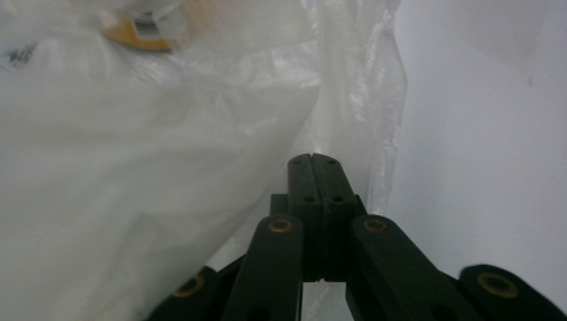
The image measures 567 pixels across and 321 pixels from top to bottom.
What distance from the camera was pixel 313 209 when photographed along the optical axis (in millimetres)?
78

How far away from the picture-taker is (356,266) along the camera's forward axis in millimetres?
74

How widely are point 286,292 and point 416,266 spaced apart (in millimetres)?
27

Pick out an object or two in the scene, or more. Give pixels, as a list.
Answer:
- bag (134, 166)

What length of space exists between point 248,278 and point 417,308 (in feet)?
0.101

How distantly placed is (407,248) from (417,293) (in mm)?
13

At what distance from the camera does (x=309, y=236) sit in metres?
0.081

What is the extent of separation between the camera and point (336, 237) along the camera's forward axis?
8.2 cm

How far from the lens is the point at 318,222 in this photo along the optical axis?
0.080 meters

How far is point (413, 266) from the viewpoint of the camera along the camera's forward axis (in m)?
0.059

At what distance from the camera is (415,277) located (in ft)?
0.186

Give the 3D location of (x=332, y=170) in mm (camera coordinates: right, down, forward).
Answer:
(16, 3, 95)

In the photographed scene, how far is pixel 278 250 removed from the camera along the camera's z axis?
0.206ft

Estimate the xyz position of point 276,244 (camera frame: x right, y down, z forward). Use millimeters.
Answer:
(-2, 18, 64)
